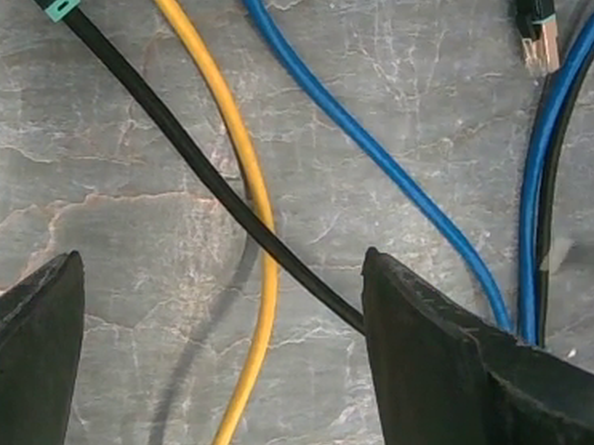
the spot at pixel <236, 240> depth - 28 centimeters
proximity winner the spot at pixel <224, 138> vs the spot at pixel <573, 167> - the spot at pixel <224, 138>
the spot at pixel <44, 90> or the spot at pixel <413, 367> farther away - the spot at pixel <44, 90>
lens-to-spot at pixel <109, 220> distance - 26 centimeters
